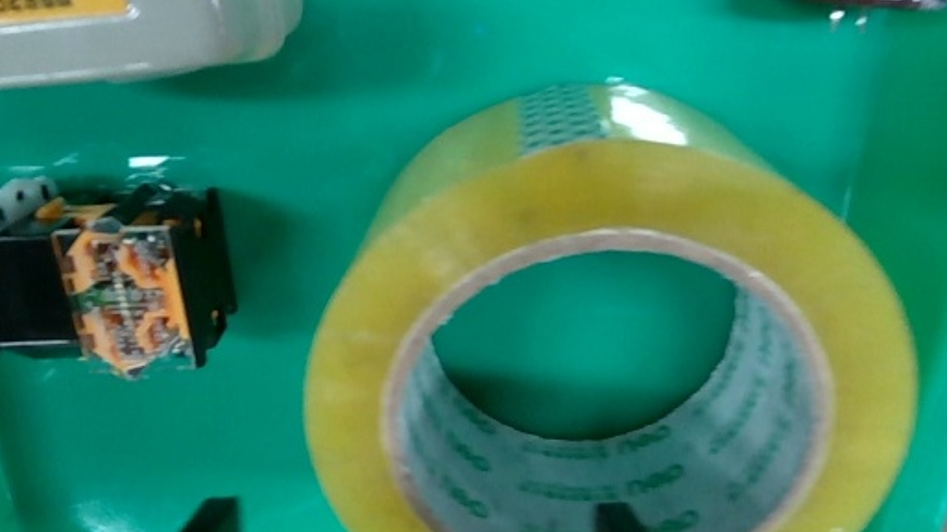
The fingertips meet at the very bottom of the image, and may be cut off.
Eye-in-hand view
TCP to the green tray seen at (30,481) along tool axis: 3.6 centimeters
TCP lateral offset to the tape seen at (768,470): 7.6 centimeters to the right
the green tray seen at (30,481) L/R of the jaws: left
